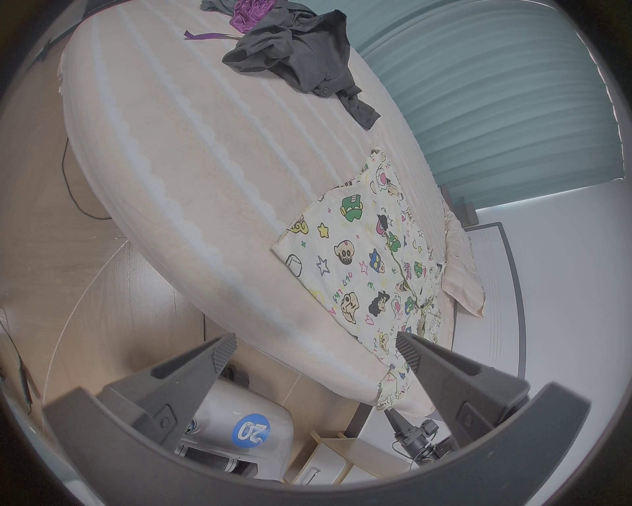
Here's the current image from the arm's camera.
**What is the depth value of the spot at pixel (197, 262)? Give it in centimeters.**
14.2 cm

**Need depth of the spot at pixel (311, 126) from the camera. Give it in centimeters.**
25.6 cm

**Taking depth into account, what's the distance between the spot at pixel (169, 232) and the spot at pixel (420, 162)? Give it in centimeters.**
114.7 cm

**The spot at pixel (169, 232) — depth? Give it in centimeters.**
12.7 cm

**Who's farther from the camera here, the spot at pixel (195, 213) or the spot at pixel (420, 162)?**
the spot at pixel (420, 162)

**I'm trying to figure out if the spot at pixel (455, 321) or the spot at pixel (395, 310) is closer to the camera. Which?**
the spot at pixel (395, 310)

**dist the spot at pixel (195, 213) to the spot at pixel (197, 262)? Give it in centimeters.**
4.7 cm

